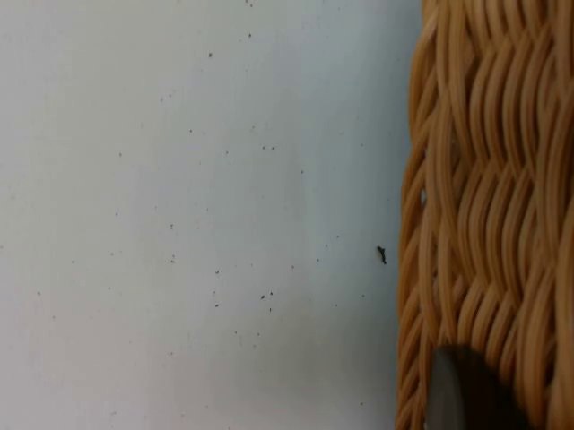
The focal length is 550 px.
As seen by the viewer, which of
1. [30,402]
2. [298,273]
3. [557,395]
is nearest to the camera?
[557,395]

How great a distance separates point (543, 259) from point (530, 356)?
0.67 inches

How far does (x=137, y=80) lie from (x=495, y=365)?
5.08 inches

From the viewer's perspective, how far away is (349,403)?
237mm

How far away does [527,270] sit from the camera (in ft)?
0.339

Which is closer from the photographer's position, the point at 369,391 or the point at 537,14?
the point at 537,14

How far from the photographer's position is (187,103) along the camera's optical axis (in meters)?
0.181

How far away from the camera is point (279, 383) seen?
0.215m

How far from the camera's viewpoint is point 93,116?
164 mm

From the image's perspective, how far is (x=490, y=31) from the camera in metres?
0.112

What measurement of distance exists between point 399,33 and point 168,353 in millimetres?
160

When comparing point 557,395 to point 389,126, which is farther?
point 389,126

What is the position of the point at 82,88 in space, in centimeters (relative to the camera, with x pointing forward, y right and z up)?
(16.1, -6.0, 4.0)

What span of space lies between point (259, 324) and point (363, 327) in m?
0.055

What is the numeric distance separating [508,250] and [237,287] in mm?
112

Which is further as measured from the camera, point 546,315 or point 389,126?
point 389,126

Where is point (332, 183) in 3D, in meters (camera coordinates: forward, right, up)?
(0.220, 0.017, 0.017)

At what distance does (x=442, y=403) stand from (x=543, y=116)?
56 mm

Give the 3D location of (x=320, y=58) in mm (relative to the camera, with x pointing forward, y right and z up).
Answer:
(211, 11, 63)

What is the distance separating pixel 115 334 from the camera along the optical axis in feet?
0.568

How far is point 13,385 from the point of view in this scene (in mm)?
156

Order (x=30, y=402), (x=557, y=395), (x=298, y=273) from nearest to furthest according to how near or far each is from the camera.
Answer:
(x=557, y=395) < (x=30, y=402) < (x=298, y=273)

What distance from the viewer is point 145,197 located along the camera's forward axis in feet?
0.575
